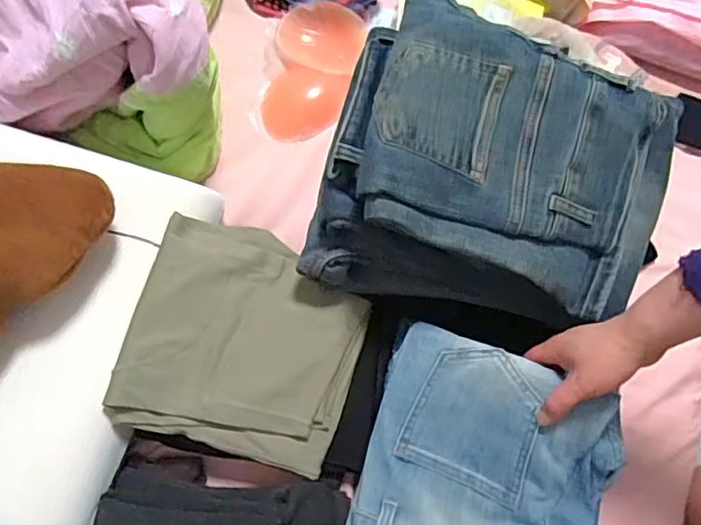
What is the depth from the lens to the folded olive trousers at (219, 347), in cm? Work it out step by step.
Edges: (134, 310), (352, 376)
Real size parallel to the image plane ≈ 22.8 cm
Size in pixels = √((352 - 134)² + (376 - 310)²) = 228 px
Focal length ≈ 590 px
Distance = focal length × real size / size in pixels = 590 × 22.8 / 228 = 59.0 cm
